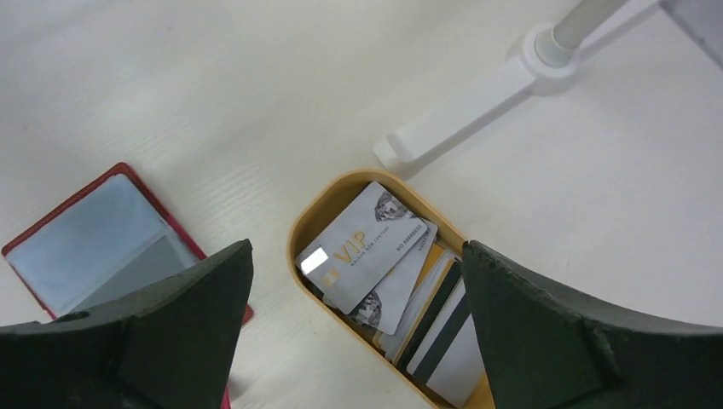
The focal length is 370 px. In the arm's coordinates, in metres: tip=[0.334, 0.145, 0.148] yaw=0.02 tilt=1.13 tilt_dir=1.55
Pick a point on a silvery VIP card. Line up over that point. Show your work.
Silvery VIP card: pixel (373, 233)
Spot straight below the gripper: (340, 268)
Error right in the image ≈ 0.022 m
Error up in the image ≈ 0.025 m
Image right, in the arm's axes = (cos(yaw), sin(yaw)) = (cos(0.02), sin(0.02)) = (1.000, 0.020)
Image up, in the arm's axes = (-sin(yaw), cos(yaw)) = (-0.020, 1.000)
Move = error right × image right + error up × image up = 0.022 × (1.000, 0.020) + 0.025 × (-0.020, 1.000) = (0.021, 0.025) m
Target = tip + move = (0.334, 0.145) + (0.021, 0.025) = (0.355, 0.170) m
Distance to move = √(0.021² + 0.025²) = 0.033 m
Lined up already (within 0.02 m)? 0.033 ≥ 0.02, so no
